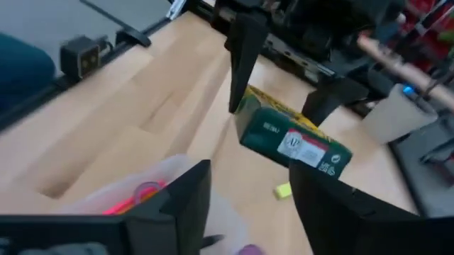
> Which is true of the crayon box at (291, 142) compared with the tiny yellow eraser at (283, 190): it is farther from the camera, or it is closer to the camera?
closer
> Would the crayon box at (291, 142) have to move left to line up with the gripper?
yes
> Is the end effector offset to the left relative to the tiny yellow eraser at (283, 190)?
yes
